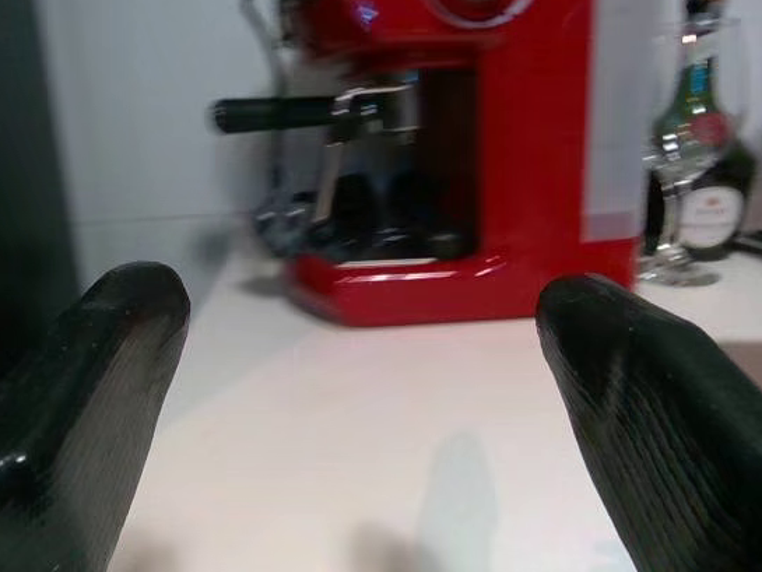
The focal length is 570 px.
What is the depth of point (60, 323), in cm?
7.4
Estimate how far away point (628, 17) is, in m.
0.350
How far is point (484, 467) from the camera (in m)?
0.231
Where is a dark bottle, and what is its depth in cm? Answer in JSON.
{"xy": [712, 211], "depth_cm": 47.1}
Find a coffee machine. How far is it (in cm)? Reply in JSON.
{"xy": [488, 25], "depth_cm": 34.6}
